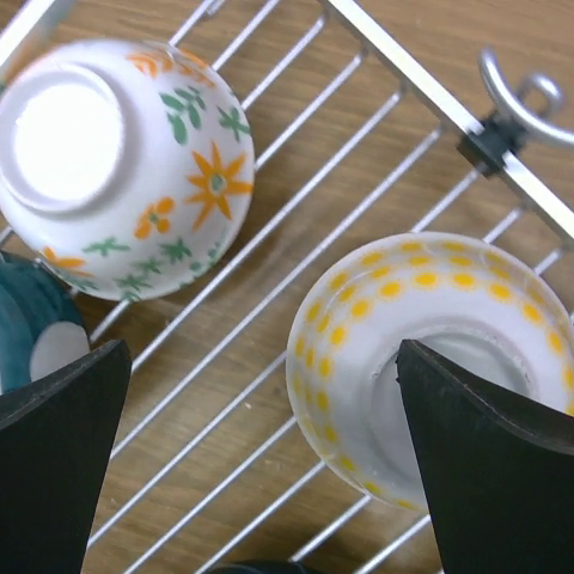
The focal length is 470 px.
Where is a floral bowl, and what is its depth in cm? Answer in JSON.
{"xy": [122, 144], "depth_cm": 16.4}
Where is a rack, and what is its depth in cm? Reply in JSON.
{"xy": [127, 465], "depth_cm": 27.5}
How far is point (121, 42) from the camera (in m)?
0.181
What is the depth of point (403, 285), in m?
0.153
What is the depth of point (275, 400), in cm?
25.9
